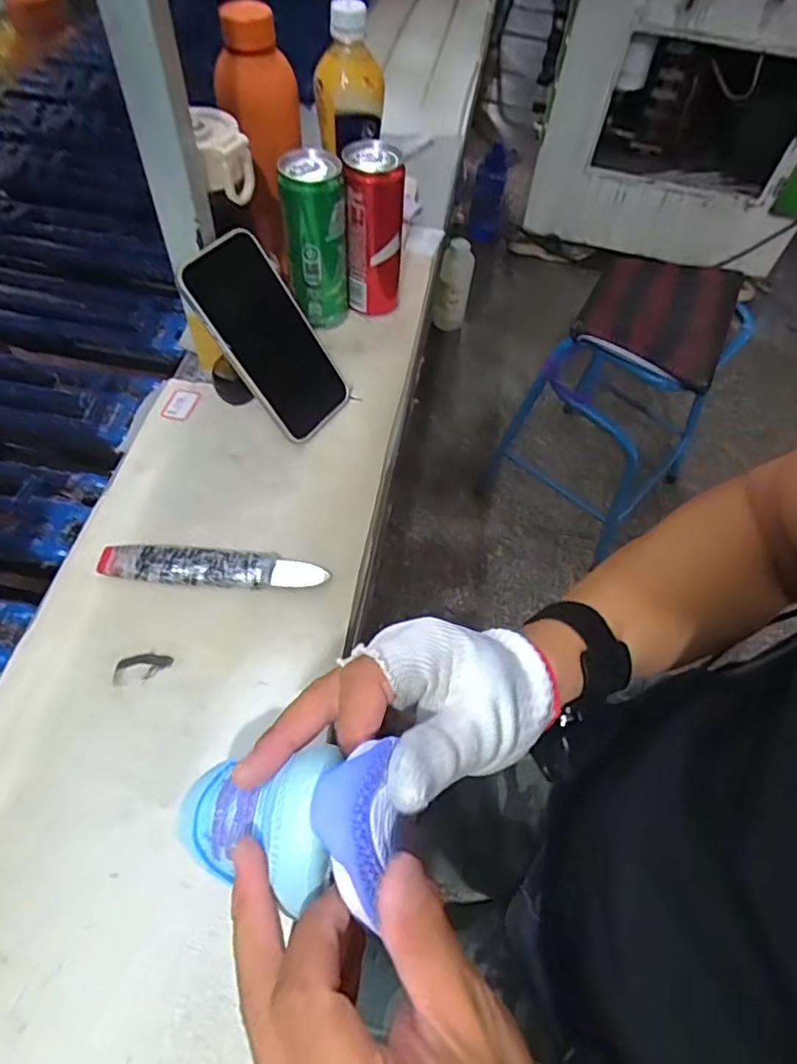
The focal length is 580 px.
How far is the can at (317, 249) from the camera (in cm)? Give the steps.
Edges: (308, 147), (321, 328)
Actual span across the view ≈ 16.8 cm
Span in pixels = √((321 − 308)² + (328 − 147)²) = 181 px
Distance = focal length × actual span ÷ span in pixels = 580 × 16.8 ÷ 181 = 53.8 cm
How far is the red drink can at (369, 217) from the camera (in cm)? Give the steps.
Edges: (371, 139), (381, 316)
Actual span across the view ≈ 16.9 cm
Span in pixels = √((381 − 371)² + (316 − 139)²) = 177 px
Distance = focal length × actual span ÷ span in pixels = 580 × 16.9 ÷ 177 = 55.4 cm
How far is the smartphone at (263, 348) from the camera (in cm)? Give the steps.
Edges: (206, 248), (324, 425)
Actual span across the view ≈ 17.7 cm
Span in pixels = √((324 − 206)² + (425 − 248)²) = 213 px
Distance = focal length × actual span ÷ span in pixels = 580 × 17.7 ÷ 213 = 48.2 cm
